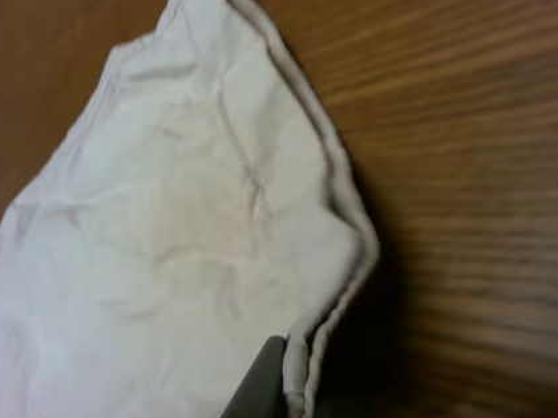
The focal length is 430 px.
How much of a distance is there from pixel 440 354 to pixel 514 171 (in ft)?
0.157

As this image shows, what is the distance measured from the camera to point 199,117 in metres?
0.196

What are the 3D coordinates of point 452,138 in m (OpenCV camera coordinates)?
(0.046, -0.019, 0.113)

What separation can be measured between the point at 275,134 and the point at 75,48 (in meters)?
0.317

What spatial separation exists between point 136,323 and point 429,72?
159 mm

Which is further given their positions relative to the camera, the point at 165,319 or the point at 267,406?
the point at 165,319

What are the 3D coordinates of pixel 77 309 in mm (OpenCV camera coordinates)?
(-110, 55, 240)

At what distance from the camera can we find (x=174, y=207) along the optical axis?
193 mm

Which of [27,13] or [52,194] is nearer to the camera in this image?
[52,194]

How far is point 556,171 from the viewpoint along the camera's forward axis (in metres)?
0.093

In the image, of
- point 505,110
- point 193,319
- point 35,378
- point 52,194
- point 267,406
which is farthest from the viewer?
point 52,194

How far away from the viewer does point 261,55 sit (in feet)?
0.561

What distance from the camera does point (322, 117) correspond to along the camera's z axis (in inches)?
5.79

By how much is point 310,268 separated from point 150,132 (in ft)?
0.445

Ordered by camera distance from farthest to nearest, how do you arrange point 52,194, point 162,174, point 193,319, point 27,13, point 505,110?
point 27,13, point 52,194, point 162,174, point 193,319, point 505,110

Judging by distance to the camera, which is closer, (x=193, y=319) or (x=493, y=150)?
(x=493, y=150)

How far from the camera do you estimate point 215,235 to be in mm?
170

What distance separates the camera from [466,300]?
4.01 inches

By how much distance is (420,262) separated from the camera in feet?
0.369

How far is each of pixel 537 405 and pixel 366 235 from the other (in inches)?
2.19

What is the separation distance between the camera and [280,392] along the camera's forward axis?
0.233ft

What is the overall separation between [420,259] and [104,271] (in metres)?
0.172

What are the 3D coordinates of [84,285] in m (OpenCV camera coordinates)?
(-0.106, 0.042, 0.241)
